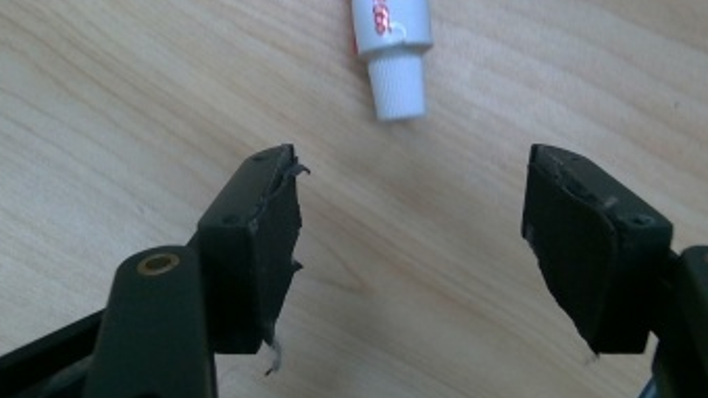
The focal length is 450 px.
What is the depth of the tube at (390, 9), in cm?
11.4
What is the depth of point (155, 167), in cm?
13.0
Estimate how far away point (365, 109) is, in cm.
13.4
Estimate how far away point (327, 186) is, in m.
0.135
